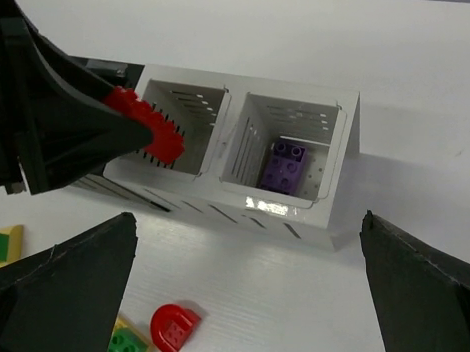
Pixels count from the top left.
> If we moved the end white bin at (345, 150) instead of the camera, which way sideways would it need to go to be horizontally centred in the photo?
left
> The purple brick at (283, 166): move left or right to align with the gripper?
left
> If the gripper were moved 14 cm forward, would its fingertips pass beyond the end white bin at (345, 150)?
yes
